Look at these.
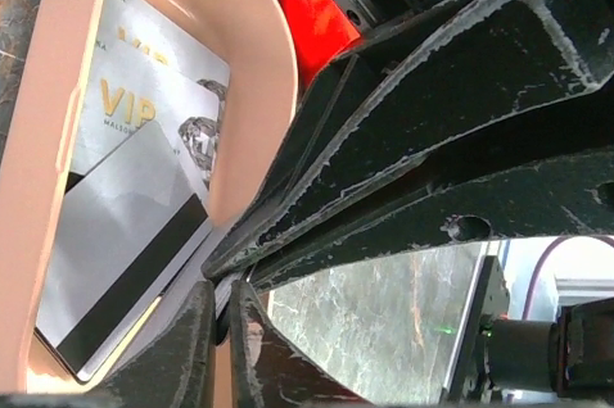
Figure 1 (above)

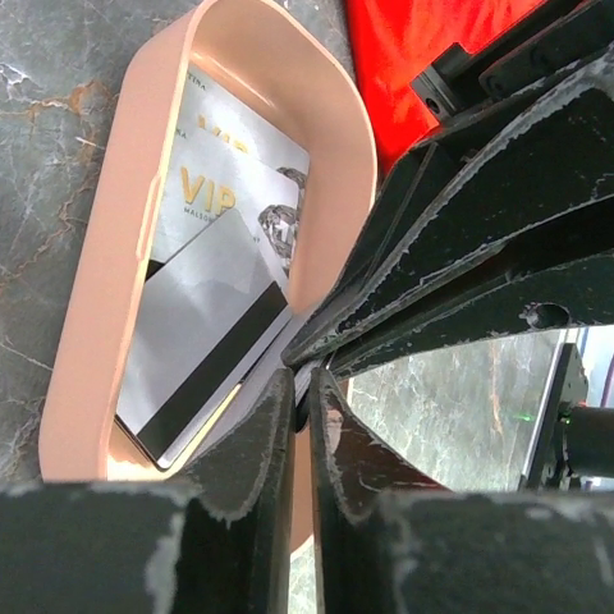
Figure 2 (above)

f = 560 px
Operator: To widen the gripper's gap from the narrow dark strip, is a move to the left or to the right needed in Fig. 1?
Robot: right
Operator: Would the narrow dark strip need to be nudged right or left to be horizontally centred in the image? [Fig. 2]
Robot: right
